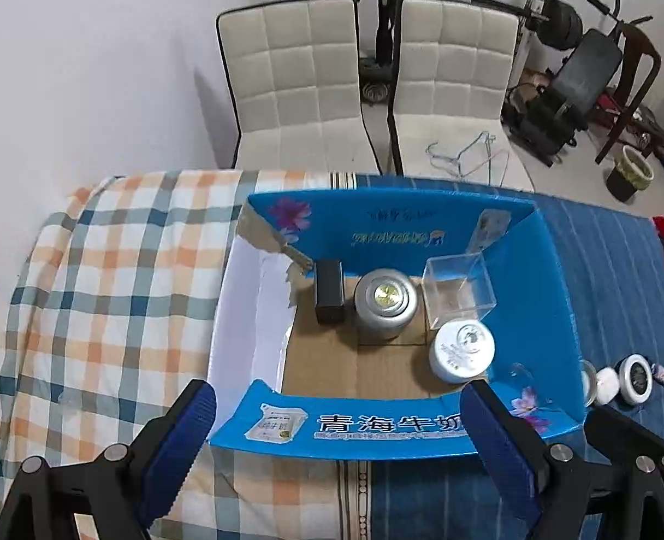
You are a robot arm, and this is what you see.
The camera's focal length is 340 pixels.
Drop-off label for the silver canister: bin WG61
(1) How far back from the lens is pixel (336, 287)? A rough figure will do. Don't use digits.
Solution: Thirty-four centimetres.
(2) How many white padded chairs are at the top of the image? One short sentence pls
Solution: There are two white padded chairs.
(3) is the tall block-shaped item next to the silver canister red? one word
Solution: Black
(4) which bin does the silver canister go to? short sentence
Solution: The silver canister goes to bin WG61.
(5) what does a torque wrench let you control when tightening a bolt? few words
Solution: How much torque is applied
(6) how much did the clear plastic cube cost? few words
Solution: Can't tell from a photo.
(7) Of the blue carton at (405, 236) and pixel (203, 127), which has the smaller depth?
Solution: The blue carton at (405, 236).
